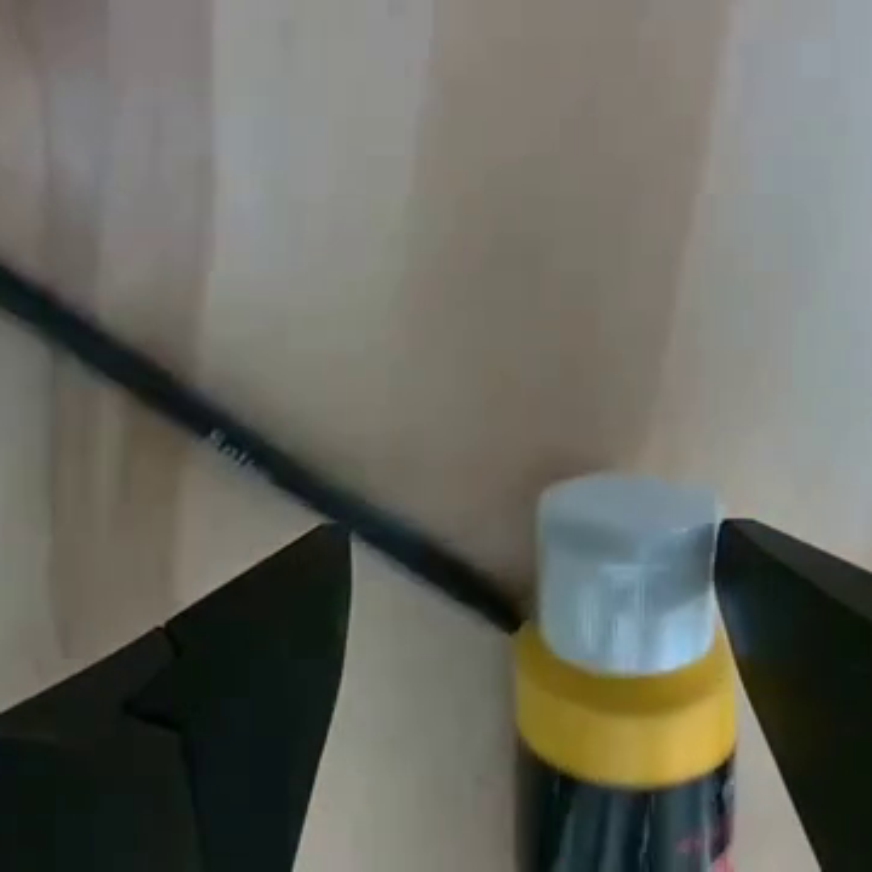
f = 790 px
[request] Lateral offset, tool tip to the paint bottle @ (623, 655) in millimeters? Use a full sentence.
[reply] The lateral move that lines the hand up with the paint bottle @ (623, 655) is 11 millimetres to the right.
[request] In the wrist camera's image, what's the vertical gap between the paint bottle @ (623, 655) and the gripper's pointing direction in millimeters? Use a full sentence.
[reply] In the wrist view, the vertical jog that puts the tool tip in line with the paint bottle @ (623, 655) is 16 millimetres down.
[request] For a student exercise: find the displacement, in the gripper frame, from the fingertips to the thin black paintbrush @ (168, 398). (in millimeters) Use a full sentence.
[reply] My fingers reach the thin black paintbrush @ (168, 398) once I move 58 millimetres to the left, 18 millimetres up and 19 millimetres forward.
